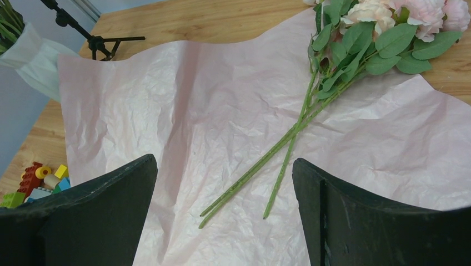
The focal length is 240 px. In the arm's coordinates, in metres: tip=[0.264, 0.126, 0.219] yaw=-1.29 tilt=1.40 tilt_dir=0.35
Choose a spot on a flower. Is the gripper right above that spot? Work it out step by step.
Flower: at (460, 20)
Going straight down, the gripper lands at: (285, 215)
Offset right in the image ≈ 0.255 m
Offset up in the image ≈ 0.215 m
Image right, in the arm's axes = (cos(yaw), sin(yaw)) = (cos(-1.29), sin(-1.29)) = (0.277, -0.961)
Image up, in the arm's axes = (-sin(yaw), cos(yaw)) = (0.961, 0.277)
Move = offset right × image right + offset up × image up = 0.255 × (0.277, -0.961) + 0.215 × (0.961, 0.277) = (0.277, -0.185) m
Goal = tip + move = (0.264, 0.126) + (0.277, -0.185) = (0.541, -0.059) m
Distance to move = √(0.277² + (-0.185)²) = 0.333 m
Lined up (within 0.02 m)? 0.333 ≥ 0.02, so no
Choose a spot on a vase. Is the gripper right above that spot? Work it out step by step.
Vase: at (30, 56)
Going straight down, the gripper lands at: (285, 215)
Offset right in the image ≈ -0.272 m
Offset up in the image ≈ 0.179 m
Image right, in the arm's axes = (cos(yaw), sin(yaw)) = (cos(-1.29), sin(-1.29)) = (0.277, -0.961)
Image up, in the arm's axes = (-sin(yaw), cos(yaw)) = (0.961, 0.277)
Move = offset right × image right + offset up × image up = -0.272 × (0.277, -0.961) + 0.179 × (0.961, 0.277) = (0.097, 0.311) m
Goal = tip + move = (0.264, 0.126) + (0.097, 0.311) = (0.361, 0.437) m
Distance to move = √(0.097² + 0.311²) = 0.326 m
Lined up (within 0.02 m)? 0.326 ≥ 0.02, so no
